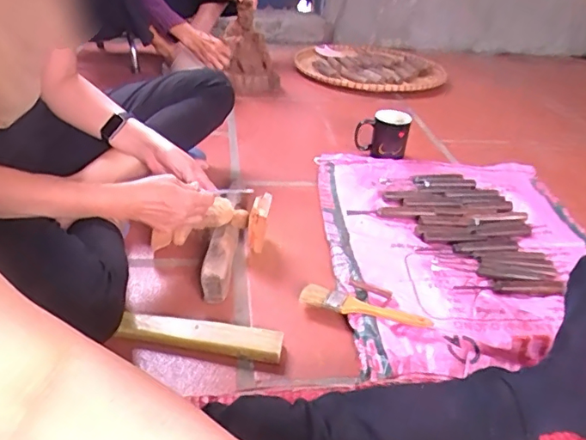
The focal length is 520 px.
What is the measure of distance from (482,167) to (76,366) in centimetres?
100.9

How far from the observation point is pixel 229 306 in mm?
718

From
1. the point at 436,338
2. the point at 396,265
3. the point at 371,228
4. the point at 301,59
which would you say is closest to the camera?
the point at 436,338

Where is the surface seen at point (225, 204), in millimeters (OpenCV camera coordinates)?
(-107, -25, 822)

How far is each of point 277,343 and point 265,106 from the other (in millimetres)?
879

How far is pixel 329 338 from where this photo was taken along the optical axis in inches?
27.04

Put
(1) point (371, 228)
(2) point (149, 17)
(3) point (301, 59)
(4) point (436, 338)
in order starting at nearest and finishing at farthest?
(4) point (436, 338)
(1) point (371, 228)
(2) point (149, 17)
(3) point (301, 59)

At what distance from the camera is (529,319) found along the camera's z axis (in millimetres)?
720

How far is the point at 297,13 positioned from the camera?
1.84 m

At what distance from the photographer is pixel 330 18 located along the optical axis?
1727 millimetres

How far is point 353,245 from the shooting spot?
2.854 ft

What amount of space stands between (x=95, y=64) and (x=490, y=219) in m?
1.30

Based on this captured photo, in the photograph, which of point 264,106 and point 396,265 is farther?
point 264,106

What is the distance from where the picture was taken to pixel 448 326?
69.3 centimetres

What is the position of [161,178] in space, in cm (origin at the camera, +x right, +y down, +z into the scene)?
(-18.8, -6.0, 74.3)

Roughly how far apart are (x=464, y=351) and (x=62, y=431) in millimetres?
522

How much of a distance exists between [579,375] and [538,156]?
65.9cm

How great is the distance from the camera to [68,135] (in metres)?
0.84

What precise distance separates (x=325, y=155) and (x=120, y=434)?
876 millimetres

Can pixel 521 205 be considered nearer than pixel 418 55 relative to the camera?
Yes

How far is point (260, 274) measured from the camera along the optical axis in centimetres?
80.6

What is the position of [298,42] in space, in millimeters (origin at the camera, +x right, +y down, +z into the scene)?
(19, -604, 1760)
